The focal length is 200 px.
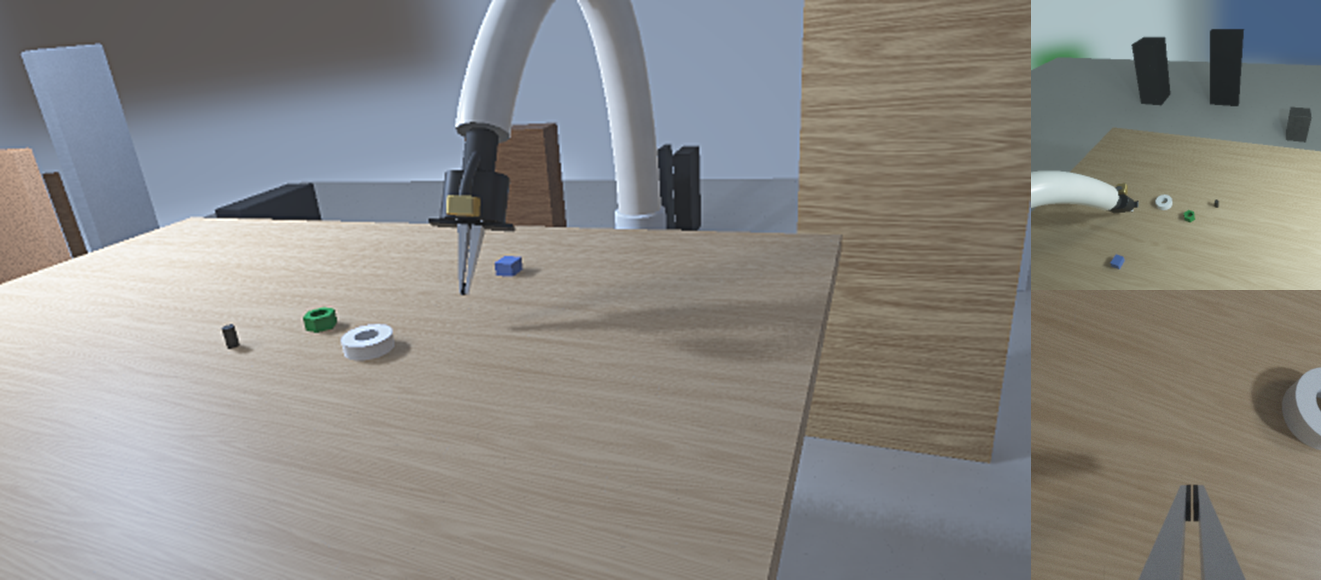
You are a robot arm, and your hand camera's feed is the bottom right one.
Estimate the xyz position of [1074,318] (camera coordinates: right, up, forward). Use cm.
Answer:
(-8.4, 9.8, 17.8)

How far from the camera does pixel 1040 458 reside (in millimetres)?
140

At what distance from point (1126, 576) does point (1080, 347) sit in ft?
0.55

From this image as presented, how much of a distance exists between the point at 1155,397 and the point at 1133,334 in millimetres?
63

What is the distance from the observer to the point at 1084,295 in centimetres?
18.6

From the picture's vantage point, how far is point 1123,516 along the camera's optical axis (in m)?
0.13

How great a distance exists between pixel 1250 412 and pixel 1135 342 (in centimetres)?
11.2

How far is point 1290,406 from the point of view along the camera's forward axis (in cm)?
15.1

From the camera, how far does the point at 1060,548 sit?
0.12 meters

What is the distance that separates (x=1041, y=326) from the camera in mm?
173

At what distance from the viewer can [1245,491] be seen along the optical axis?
14.0 cm

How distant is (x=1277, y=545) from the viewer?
0.426 ft

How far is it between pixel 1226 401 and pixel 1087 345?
0.12m

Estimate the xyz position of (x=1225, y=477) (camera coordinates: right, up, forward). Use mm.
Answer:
(36, -30, 142)

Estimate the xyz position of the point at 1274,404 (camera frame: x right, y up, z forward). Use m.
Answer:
(0.082, 0.025, 0.163)

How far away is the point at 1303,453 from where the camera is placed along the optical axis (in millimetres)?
151
